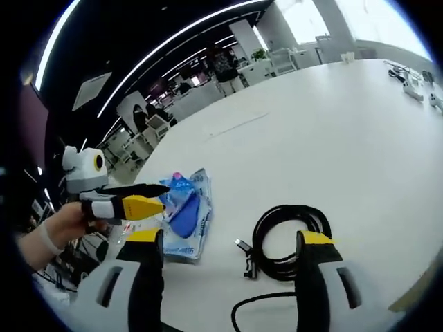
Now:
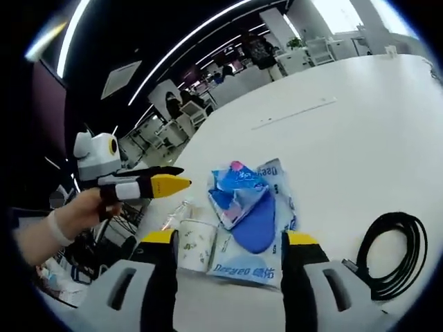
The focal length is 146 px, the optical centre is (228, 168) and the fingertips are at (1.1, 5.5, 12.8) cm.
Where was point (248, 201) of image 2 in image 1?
[180, 201]
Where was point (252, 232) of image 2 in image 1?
[182, 223]
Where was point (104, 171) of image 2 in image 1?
[88, 186]
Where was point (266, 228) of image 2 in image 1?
[191, 220]
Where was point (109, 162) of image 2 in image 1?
[93, 177]
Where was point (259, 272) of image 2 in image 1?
[184, 250]
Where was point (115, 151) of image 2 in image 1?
[101, 166]
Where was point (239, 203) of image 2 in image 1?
[172, 202]
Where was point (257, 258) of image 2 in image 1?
[185, 241]
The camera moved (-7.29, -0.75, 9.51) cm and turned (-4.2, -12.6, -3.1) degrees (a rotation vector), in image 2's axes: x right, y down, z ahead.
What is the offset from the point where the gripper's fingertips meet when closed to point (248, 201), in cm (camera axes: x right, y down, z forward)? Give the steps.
Same point in image 1: (180, 201)
Lens distortion: too large to triangulate
Estimated depth ≈ 22.3 cm
Right of the camera ≈ 3.2 cm
Down from the camera ≈ 5.3 cm
Offset = (right, down, depth) − fingertips = (3.2, 5.3, 22.3) − (1.1, 5.5, 12.8) = (2.1, -0.2, 9.5) cm
Between the fingers? no
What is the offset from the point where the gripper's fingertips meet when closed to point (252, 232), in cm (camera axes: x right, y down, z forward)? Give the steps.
Same point in image 1: (182, 223)
Lens distortion: too large to triangulate
Estimated depth ≈ 20.3 cm
Right of the camera ≈ 3.6 cm
Down from the camera ≈ 9.7 cm
Offset = (right, down, depth) − fingertips = (3.6, 9.7, 20.3) − (1.1, 5.5, 12.8) = (2.5, 4.2, 7.5) cm
Between the fingers? no
